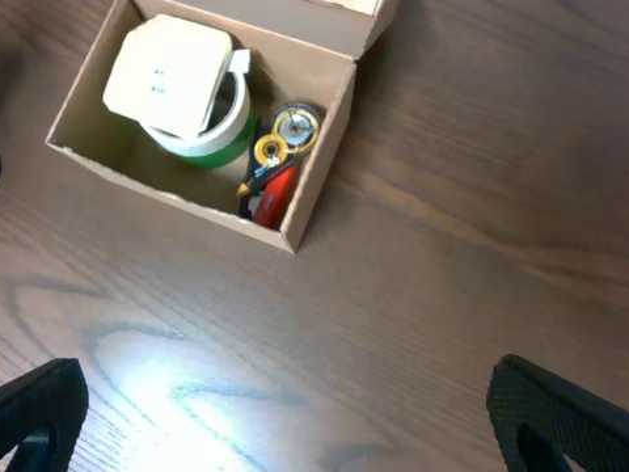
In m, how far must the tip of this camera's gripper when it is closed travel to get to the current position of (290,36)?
0.273

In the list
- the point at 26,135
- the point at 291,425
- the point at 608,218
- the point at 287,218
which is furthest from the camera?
the point at 26,135

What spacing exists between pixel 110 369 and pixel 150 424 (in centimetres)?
5.9

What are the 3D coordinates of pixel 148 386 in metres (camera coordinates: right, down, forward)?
(-0.145, 0.131, 0.360)

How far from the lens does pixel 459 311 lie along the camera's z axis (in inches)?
14.37

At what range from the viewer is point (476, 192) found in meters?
0.382

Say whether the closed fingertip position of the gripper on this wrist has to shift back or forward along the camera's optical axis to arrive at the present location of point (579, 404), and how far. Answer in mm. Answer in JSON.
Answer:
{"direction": "back", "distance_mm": 23}

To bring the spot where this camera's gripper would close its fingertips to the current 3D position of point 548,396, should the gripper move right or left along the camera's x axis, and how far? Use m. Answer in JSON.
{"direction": "right", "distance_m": 0.048}

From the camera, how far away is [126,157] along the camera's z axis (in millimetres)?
392

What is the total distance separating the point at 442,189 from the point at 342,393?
0.643 feet

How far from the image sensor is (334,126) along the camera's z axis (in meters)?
0.317

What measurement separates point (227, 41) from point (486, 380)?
335 mm

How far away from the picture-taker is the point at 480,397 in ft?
1.158

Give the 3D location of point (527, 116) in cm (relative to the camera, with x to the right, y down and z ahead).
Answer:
(19.1, -10.8, 39.4)

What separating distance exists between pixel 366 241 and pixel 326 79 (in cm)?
14.0

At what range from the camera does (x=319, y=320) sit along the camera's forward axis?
1.204ft

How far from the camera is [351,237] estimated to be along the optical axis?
37.8 cm

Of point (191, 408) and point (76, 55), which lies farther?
point (76, 55)

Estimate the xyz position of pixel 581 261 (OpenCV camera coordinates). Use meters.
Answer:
(0.222, 0.021, 0.370)

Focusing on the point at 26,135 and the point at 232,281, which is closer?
the point at 232,281

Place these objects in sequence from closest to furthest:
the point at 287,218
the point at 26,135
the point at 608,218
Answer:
the point at 287,218 → the point at 608,218 → the point at 26,135

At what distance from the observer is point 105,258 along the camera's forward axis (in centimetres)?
38.0

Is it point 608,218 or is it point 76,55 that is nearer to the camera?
point 608,218

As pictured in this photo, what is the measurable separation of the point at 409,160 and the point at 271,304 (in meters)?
0.178

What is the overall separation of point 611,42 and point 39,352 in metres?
0.592

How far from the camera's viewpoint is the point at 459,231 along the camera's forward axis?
0.376m

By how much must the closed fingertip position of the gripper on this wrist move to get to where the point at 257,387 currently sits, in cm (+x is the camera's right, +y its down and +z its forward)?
(-4.2, 9.4, 26.4)
